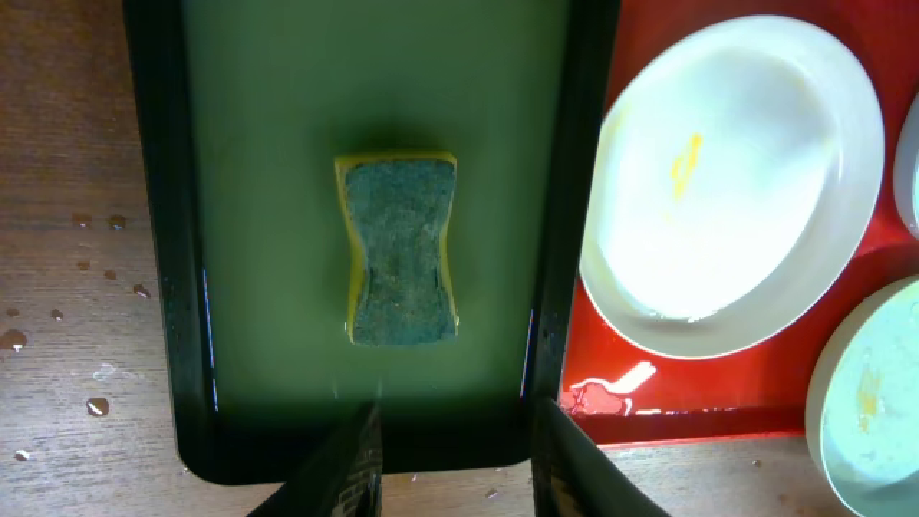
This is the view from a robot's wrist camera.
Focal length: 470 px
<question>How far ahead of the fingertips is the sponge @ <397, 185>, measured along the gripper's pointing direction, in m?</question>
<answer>0.13</answer>
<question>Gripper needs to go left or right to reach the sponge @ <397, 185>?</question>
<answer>left</answer>
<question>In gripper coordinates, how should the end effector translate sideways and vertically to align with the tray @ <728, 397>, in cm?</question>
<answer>19 to the right; 15 down</answer>
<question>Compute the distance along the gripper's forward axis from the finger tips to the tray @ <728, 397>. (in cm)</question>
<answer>18</answer>
